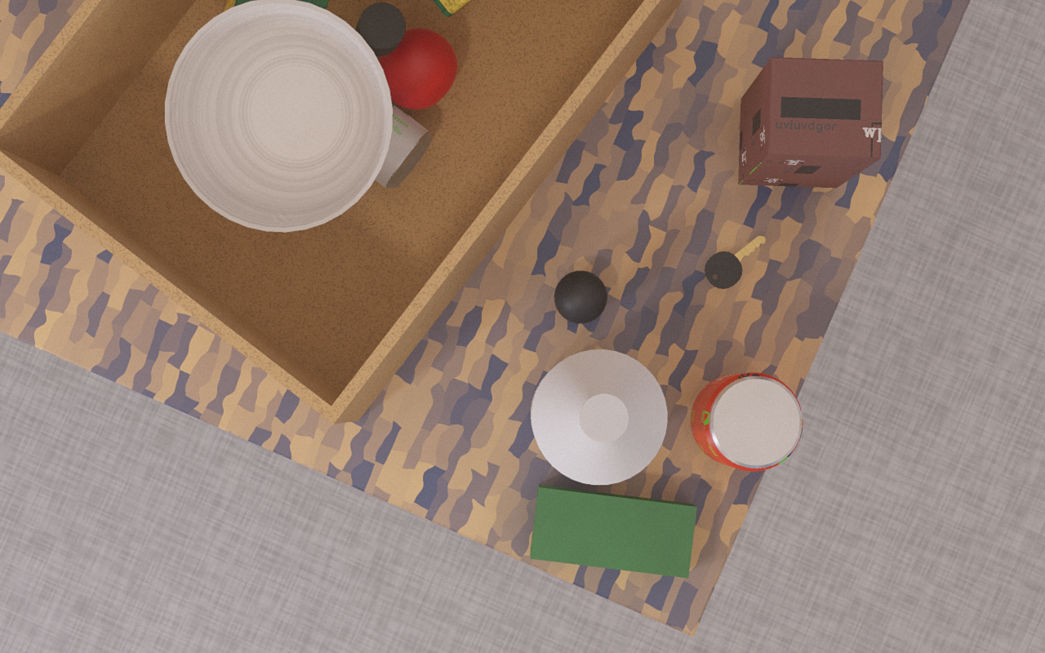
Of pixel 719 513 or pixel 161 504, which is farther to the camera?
pixel 161 504

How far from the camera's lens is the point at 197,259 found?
5.456 ft

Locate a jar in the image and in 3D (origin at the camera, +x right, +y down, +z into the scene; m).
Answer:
(747,421), at (0.154, 0.065, 1.511)

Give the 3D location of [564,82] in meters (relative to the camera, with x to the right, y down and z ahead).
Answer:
(0.032, -0.184, 1.667)

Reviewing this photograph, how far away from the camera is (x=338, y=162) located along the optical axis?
4.996 ft

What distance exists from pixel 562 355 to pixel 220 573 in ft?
2.553

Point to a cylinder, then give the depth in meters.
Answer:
[381, 28], 1.585 meters

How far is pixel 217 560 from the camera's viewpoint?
7.607ft

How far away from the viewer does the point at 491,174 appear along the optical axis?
166.5cm

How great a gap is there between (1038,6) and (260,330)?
3.482 feet

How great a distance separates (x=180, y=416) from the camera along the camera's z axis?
232.3 centimetres

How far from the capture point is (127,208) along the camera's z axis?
1.664m

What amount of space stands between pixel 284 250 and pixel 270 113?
0.530 feet

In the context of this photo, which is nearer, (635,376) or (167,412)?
(635,376)

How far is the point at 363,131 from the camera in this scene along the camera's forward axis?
1513 mm

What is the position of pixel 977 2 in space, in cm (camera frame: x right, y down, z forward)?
(48.2, -34.4, 233.7)

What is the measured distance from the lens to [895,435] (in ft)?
7.620

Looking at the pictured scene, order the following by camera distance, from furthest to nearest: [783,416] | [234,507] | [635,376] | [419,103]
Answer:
[234,507] > [419,103] > [783,416] > [635,376]

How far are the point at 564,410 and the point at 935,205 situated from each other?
104.0 centimetres
